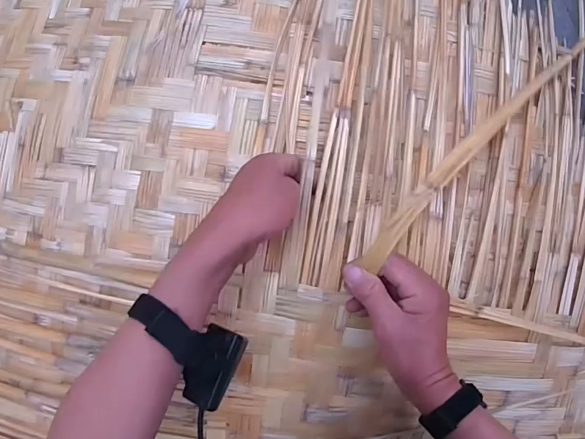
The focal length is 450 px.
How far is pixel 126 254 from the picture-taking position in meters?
0.462

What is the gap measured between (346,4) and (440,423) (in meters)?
0.447

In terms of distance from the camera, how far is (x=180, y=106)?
47.0 cm

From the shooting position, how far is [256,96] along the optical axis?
1.563 feet

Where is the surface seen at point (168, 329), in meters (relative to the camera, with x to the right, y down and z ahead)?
(-0.088, 0.077, 0.304)

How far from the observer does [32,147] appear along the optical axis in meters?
0.468

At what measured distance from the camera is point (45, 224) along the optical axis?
0.466 m

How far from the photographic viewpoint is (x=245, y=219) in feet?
1.120

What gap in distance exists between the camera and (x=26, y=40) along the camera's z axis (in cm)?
46.9

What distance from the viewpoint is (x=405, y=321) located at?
0.350 meters

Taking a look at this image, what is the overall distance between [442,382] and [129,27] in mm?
496

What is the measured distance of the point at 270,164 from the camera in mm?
383

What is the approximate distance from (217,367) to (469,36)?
1.449 ft

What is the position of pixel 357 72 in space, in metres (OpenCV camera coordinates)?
(0.065, -0.153, 0.447)

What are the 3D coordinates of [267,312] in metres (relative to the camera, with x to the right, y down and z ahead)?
(-0.026, 0.093, 0.445)

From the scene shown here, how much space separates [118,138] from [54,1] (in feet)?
0.726
